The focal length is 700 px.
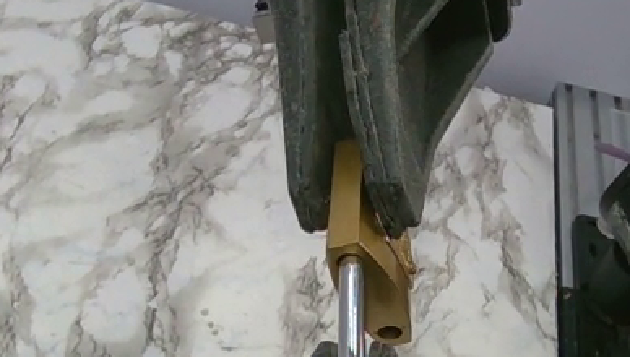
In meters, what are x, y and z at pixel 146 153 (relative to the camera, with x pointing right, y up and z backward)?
(-0.143, 0.019, -0.635)

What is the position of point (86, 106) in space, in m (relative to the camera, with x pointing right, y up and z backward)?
(-0.202, 0.062, -0.668)

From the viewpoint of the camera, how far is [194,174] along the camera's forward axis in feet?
2.042

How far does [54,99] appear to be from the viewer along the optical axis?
0.667 m

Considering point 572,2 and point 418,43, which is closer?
point 418,43

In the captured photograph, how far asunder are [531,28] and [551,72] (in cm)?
6.1

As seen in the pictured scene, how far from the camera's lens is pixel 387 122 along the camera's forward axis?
0.462ft

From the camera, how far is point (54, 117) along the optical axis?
0.651 metres

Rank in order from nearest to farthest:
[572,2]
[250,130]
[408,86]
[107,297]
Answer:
1. [408,86]
2. [107,297]
3. [250,130]
4. [572,2]

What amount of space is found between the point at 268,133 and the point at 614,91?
15.81 inches

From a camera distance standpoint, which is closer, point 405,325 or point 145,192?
point 405,325

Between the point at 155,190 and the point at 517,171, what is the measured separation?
0.342 meters

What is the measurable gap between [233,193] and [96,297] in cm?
14.8

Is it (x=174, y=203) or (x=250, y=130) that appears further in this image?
(x=250, y=130)

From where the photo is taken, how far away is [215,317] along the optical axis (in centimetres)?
52.0

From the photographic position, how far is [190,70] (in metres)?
0.727

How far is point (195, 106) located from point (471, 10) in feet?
1.716

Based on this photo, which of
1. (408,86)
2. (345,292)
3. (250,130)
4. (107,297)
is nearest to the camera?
(345,292)

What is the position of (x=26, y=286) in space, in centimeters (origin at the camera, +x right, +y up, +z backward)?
(-20.4, -7.9, -52.0)

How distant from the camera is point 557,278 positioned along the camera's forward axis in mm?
591

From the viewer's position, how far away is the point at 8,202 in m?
0.576

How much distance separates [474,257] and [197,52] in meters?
0.354

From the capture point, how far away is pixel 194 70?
72.7cm
